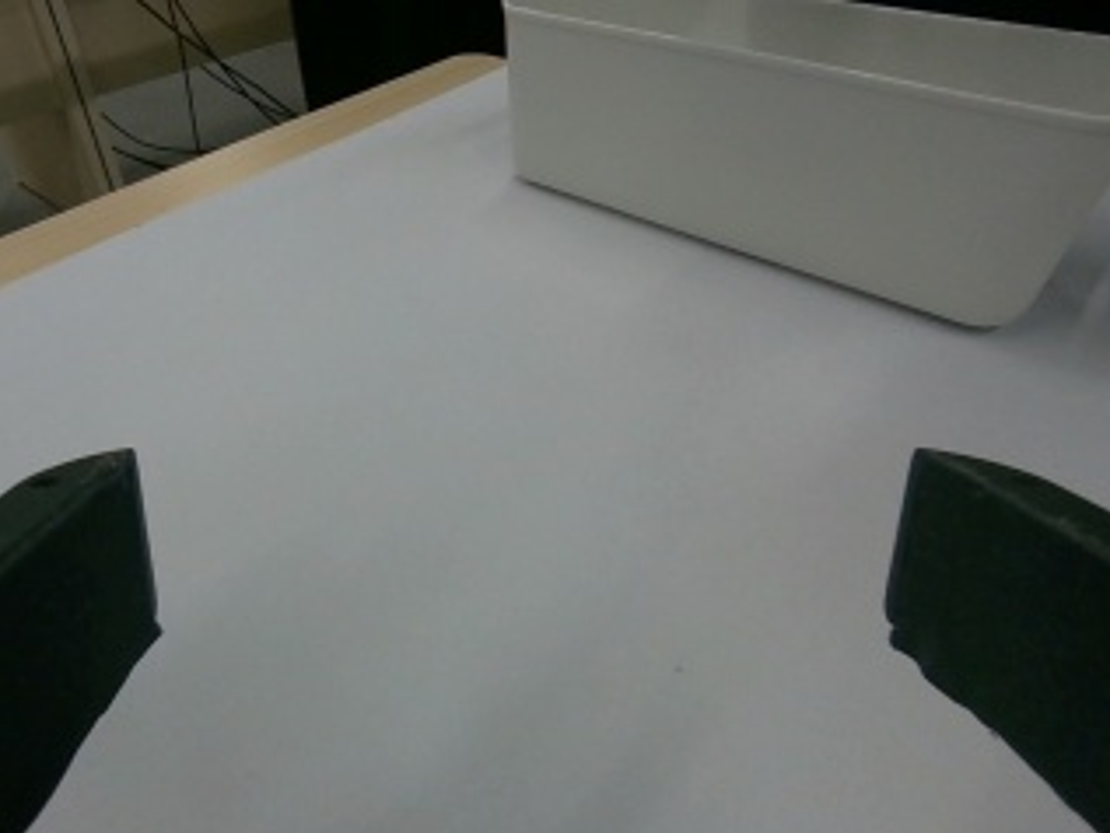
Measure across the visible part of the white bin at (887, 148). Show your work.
True size ≈ 25.7 cm
Edge pixels: (512, 111), (1103, 188)
Size in pixels = sqrt((1103 - 512)^2 + (188 - 111)^2) = 596 px
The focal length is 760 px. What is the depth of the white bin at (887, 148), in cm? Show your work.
Distance = focal length * true size / size in pixels = 760 * 25.7 / 596 = 32.8 cm
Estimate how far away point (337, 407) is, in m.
0.300
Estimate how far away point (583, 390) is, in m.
0.305
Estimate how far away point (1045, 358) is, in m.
0.315
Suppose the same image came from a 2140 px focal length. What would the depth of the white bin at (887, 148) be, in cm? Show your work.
Distance = focal length * true size / size in pixels = 2140 * 25.7 / 596 = 92.3 cm
